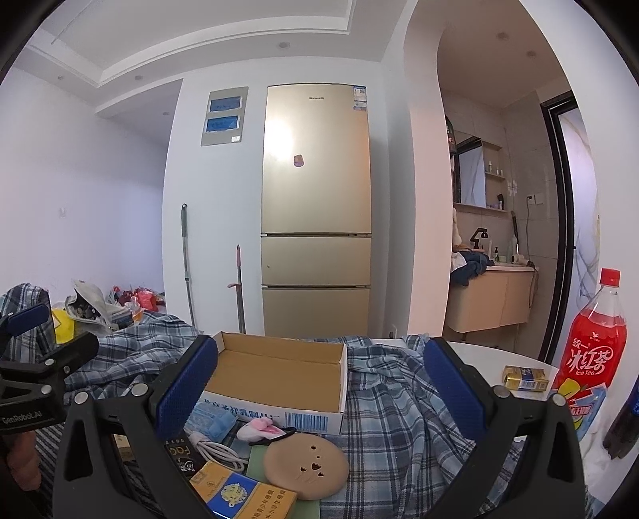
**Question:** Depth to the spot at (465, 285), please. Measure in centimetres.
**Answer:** It's about 122 cm away.

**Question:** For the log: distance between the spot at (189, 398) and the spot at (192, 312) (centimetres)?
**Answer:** About 188 cm.

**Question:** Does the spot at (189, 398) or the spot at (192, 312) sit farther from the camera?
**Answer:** The spot at (192, 312), it's more distant.

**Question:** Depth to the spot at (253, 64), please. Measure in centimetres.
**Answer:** Depth: 145 cm.

